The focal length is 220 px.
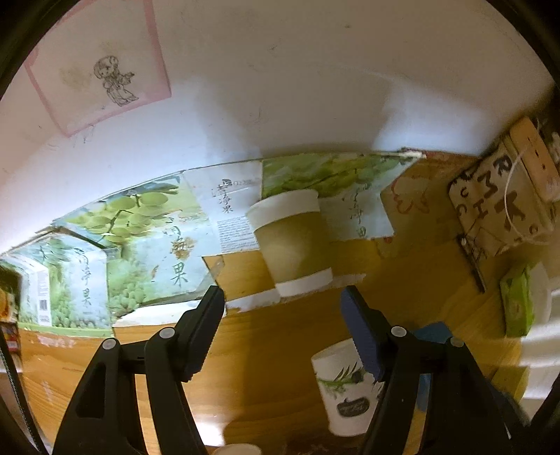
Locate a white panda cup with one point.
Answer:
(345,389)

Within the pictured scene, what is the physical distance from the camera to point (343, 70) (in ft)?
0.287

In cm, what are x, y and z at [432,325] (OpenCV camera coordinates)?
(17.1, 10.3, 18.2)

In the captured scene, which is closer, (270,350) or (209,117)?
(209,117)

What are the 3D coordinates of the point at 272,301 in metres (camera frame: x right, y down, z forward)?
(-0.009, 0.070, 0.217)

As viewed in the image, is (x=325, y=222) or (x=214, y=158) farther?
(x=325, y=222)

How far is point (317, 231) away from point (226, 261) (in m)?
0.105

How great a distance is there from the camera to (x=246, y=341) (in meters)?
0.201

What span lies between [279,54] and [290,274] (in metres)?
0.157

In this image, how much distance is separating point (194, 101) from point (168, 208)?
0.116 m

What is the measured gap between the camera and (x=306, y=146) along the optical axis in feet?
0.484

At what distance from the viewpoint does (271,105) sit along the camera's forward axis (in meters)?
0.105

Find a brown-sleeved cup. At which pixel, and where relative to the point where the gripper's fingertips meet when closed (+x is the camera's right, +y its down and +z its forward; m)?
(292, 241), offset (0.010, -0.029, 0.046)

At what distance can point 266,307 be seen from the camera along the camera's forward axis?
0.703 feet

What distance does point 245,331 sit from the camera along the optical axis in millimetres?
204

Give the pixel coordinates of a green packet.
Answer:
(517,300)

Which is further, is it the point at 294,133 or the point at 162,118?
the point at 294,133

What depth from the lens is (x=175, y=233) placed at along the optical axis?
228 millimetres

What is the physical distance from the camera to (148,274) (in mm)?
211

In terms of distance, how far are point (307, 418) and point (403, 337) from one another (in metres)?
0.194
